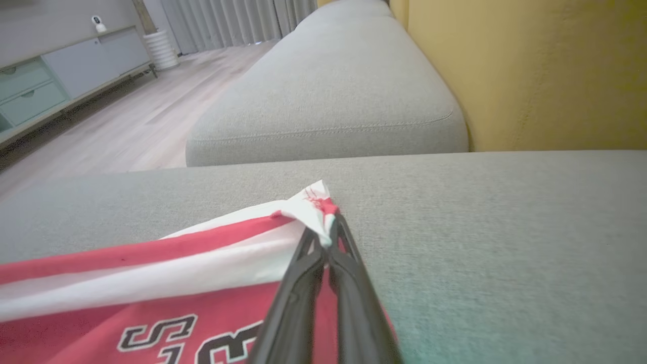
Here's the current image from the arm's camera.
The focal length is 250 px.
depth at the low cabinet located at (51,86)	165 cm
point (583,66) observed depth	28 cm
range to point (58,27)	189 cm
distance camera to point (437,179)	23 cm
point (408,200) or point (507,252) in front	point (507,252)
